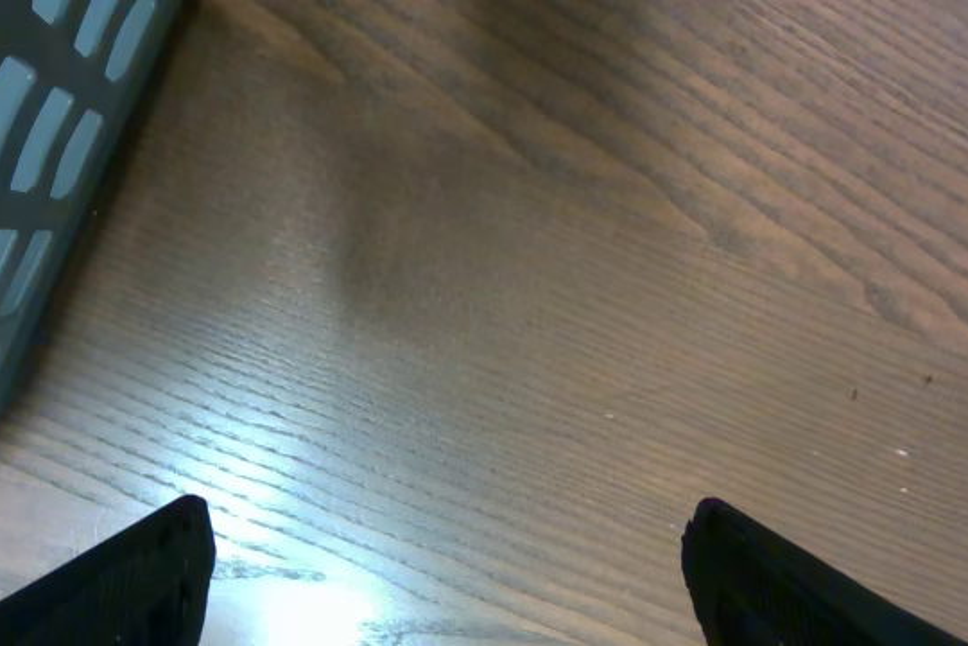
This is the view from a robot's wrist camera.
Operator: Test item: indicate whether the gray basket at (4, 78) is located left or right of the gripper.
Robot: left
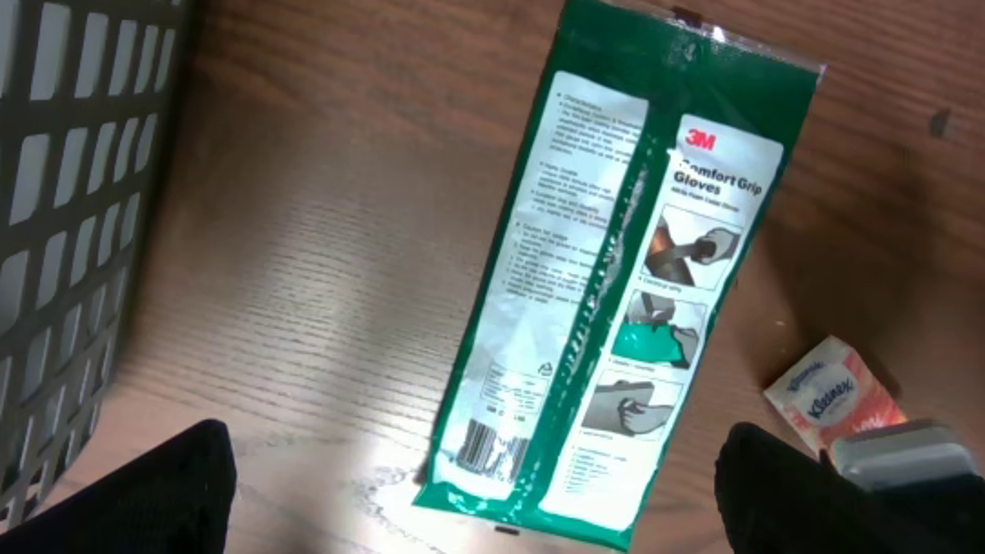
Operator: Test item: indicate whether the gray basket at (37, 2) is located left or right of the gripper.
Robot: left
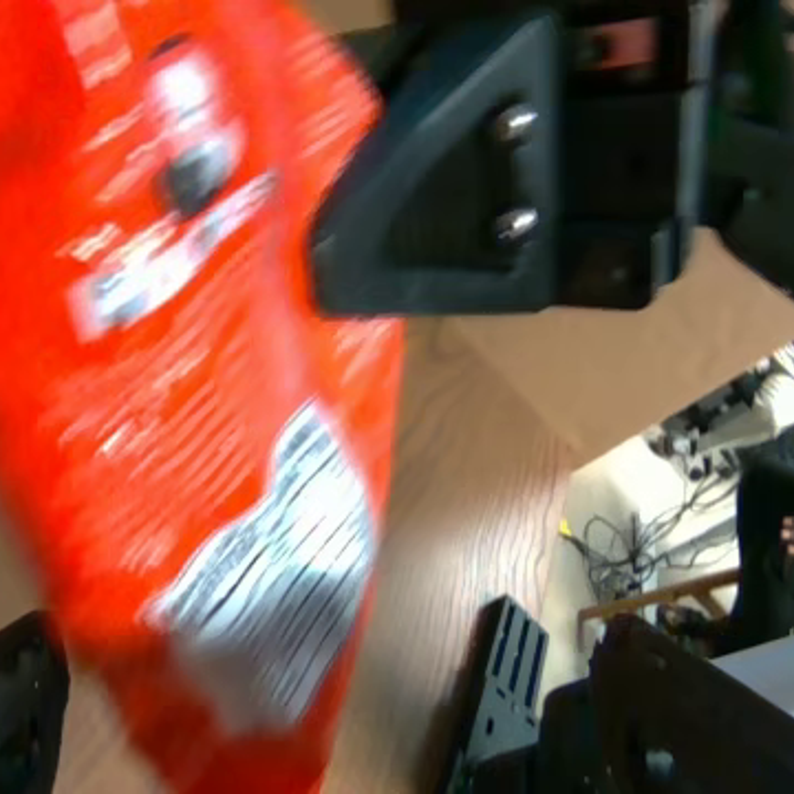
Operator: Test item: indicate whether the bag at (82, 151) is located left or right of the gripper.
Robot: left
